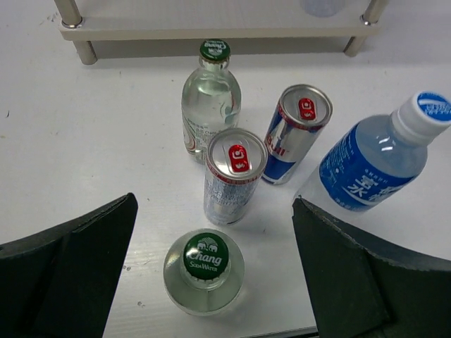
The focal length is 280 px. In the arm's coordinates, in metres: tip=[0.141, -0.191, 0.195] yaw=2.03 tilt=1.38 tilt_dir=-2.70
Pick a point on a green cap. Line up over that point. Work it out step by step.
Green cap: pixel (206, 253)
Going straight down, the gripper lands at: (199, 263)
Offset right in the image ≈ -0.001 m
Offset up in the image ≈ -0.023 m (measured in the arm's xy plane; from this camera angle, the point appears above the landing spot)
Image right, in the arm's axes = (cos(yaw), sin(yaw)) = (cos(2.03), sin(2.03)) = (-0.443, 0.896)
Image up, in the arm's axes = (-sin(yaw), cos(yaw)) = (-0.896, -0.443)
Move = offset right × image right + offset up × image up = -0.001 × (-0.443, 0.896) + (-0.023) × (-0.896, -0.443) = (0.021, 0.009) m
Target = tip + move = (0.141, -0.191) + (0.021, 0.009) = (0.162, -0.182) m
Distance to move = √(0.021² + 0.009²) = 0.023 m
Lined up before moving (within 0.02 m)? 0.023 ≥ 0.02, so no
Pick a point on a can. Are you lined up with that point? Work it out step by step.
Can: pixel (303, 113)
Going straight down, the gripper lands at: (199, 263)
Offset right in the image ≈ 0.086 m
Offset up in the image ≈ 0.117 m
Image right, in the arm's axes = (cos(yaw), sin(yaw)) = (cos(2.03), sin(2.03)) = (-0.443, 0.896)
Image up, in the arm's axes = (-sin(yaw), cos(yaw)) = (-0.896, -0.443)
Move = offset right × image right + offset up × image up = 0.086 × (-0.443, 0.896) + 0.117 × (-0.896, -0.443) = (-0.143, 0.025) m
Target = tip + move = (0.141, -0.191) + (-0.143, 0.025) = (-0.002, -0.166) m
Distance to move = √((-0.143)² + 0.025²) = 0.145 m
Lined up (within 0.02 m)? 0.145 ≥ 0.02, so no
